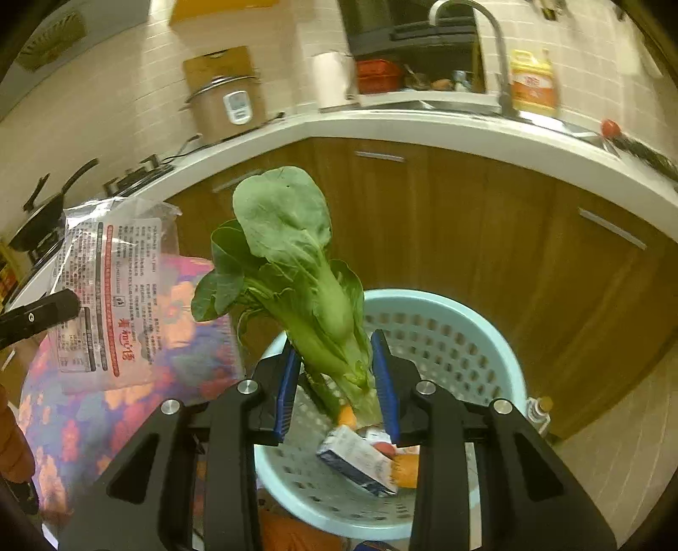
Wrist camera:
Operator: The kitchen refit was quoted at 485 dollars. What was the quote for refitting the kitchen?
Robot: 485 dollars
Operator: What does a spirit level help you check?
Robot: It helps you check whether a surface is perfectly horizontal or vertical.
Operator: For this image, determine the depth of the green bok choy at (297, 271). (Unit: inches) Round it.
Robot: 4
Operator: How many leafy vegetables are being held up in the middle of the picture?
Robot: Just one
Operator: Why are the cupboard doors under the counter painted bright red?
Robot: They aren't red; the cupboard doors are a brown wood colour.
Operator: Which object, the basket at (458, 339) or the white counter at (466, 127), has more distance to the camera?
Robot: white counter
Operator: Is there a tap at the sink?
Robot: Yes, a curved metal tap stands at the sink.
